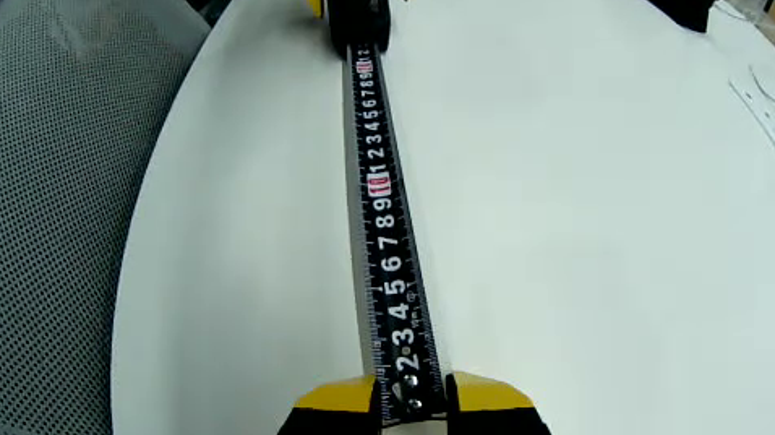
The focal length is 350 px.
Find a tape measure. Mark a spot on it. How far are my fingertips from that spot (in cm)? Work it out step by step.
Where the fingertips would meet: pixel (414, 372), depth ≈ 12.5 cm
Tape measure: pixel (388, 286), depth ≈ 13.9 cm
Forward = object depth - fingertip depth = 13.9 - 12.5 = 1.4 cm
Right of the fingertips ≈ -1.1 cm
Down from the fingertips ≈ -3.3 cm
Straight-line distance = √(forward² + right² + down²) = √(1.4² + (-1.1)² + (-3.3)²) = 3.7 cm
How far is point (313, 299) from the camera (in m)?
0.146
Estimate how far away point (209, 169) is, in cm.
18.7
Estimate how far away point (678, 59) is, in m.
0.259
